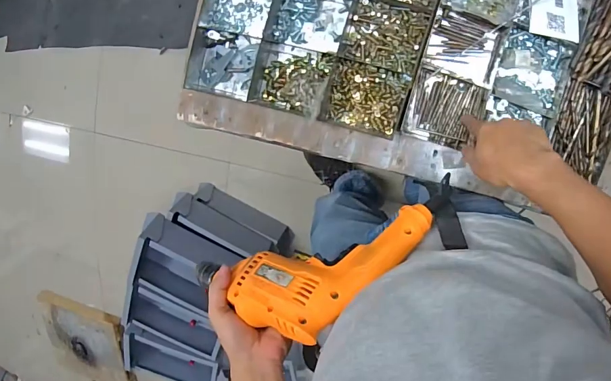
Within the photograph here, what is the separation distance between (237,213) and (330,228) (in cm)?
62.4

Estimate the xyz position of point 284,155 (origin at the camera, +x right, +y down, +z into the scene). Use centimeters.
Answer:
(-6.5, -10.7, 128.5)

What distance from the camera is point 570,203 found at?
32.8 centimetres

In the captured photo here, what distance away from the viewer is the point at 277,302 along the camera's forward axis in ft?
1.368

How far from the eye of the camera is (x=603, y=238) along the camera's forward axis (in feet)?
0.968

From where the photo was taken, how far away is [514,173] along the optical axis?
38.2cm

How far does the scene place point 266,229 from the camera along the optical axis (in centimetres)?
130.6

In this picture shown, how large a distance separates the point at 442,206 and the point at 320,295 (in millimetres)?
180

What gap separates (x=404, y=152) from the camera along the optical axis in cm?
58.4

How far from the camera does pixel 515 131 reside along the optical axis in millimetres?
423

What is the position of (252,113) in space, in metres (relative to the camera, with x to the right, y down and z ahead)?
(-0.081, -0.114, 0.613)

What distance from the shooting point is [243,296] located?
1.466 feet

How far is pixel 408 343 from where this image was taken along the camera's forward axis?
0.271 meters

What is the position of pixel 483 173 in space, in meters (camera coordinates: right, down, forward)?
(0.195, -0.020, 0.431)
